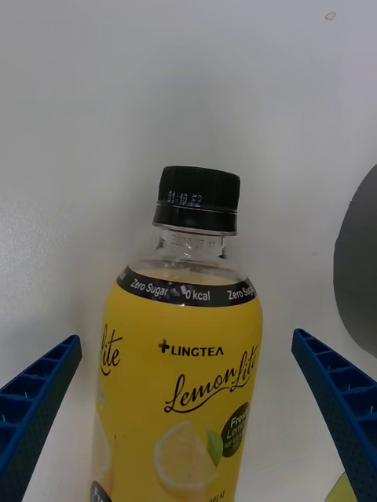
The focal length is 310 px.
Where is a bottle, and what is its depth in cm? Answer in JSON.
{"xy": [184, 369], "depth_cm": 9.5}
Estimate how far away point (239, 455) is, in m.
0.116
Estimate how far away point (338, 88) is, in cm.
16.7
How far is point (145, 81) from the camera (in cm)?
13.5
